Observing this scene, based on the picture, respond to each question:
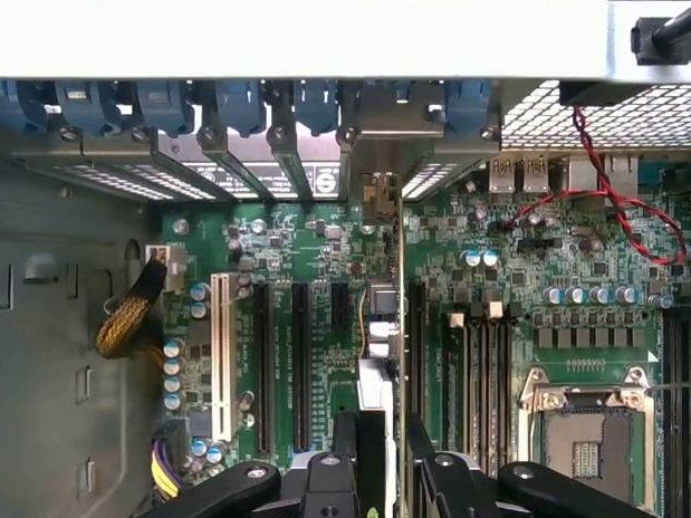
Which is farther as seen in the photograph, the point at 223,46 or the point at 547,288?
the point at 547,288

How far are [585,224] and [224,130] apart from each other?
0.204 m

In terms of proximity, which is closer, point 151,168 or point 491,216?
point 151,168

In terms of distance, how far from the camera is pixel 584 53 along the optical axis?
0.288 feet

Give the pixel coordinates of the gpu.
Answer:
(375, 375)

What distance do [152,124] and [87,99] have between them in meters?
0.016

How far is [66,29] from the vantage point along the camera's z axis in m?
0.085

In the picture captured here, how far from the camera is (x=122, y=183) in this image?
17.2 cm

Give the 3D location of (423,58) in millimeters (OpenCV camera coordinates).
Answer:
(16, -40, 87)

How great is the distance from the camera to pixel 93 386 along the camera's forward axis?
182 mm

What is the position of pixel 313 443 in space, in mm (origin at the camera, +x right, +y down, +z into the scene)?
(-17, 100, 237)

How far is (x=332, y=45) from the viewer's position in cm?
8.7

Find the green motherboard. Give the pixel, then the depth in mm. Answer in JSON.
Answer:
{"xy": [546, 268], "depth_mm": 240}

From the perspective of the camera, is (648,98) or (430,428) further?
(430,428)

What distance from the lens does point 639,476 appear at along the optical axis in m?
0.240

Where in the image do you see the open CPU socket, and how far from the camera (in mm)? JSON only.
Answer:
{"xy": [592, 430], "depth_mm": 238}

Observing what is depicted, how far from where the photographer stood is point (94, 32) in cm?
8.5

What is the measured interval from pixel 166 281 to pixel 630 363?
0.250 meters

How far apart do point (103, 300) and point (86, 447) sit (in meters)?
0.060

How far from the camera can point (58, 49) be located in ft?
0.279
